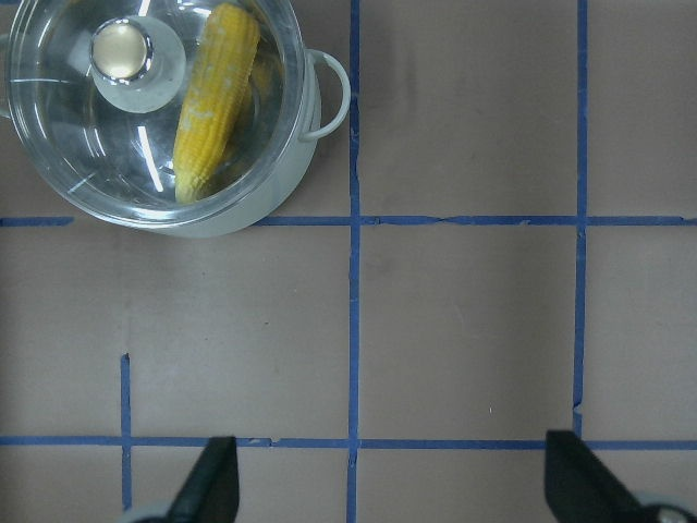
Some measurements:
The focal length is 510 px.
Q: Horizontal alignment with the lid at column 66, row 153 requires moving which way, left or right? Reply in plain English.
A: With the gripper as reference, the lid at column 66, row 153 sits to the left.
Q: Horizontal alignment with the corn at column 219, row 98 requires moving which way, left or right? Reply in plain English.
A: With the gripper as reference, the corn at column 219, row 98 sits to the left.
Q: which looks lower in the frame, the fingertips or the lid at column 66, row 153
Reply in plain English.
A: The fingertips are lower in the frame.
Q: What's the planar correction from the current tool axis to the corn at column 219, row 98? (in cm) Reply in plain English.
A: To center the corn at column 219, row 98 on the tool axis, the gripper moves 12.6 cm left and 16.6 cm up.
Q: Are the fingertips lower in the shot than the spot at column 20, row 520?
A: No.
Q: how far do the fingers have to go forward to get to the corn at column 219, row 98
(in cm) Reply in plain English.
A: Moving straight along its axis, the tool tip reaches the level of the corn at column 219, row 98 after 29.5 cm.
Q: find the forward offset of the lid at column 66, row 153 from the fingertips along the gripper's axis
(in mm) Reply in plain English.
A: The gripper's remaining advance to be level with the lid at column 66, row 153 is 276 mm.
